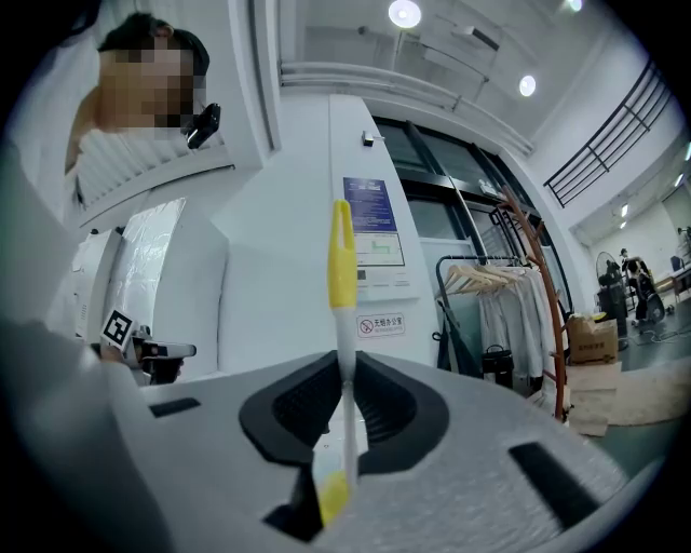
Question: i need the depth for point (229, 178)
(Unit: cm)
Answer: 100.4

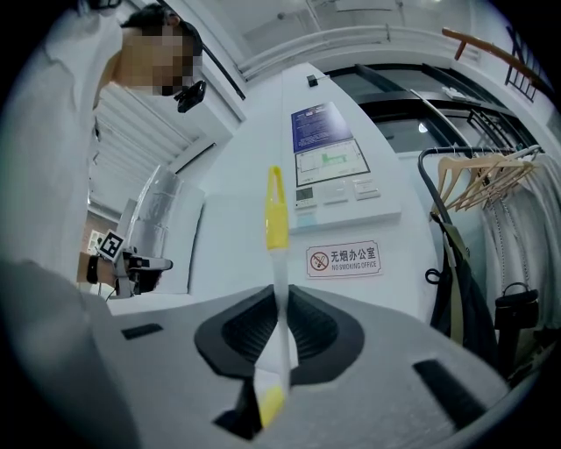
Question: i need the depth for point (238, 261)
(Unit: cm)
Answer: 58.0

